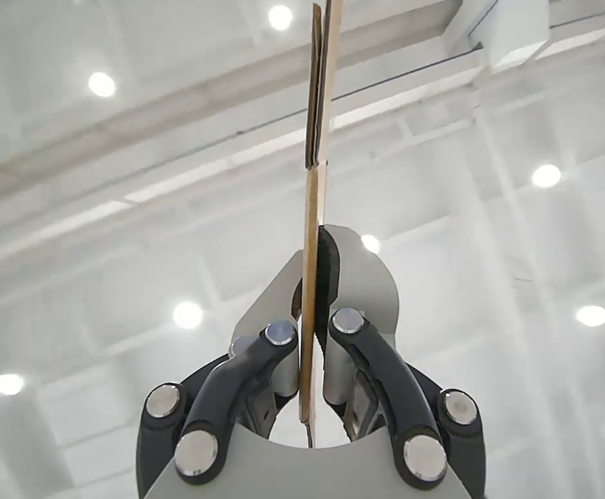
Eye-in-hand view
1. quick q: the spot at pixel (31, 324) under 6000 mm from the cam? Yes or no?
Yes
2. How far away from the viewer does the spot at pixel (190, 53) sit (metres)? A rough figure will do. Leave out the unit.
2.83
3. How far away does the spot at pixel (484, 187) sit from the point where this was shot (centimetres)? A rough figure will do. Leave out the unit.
293
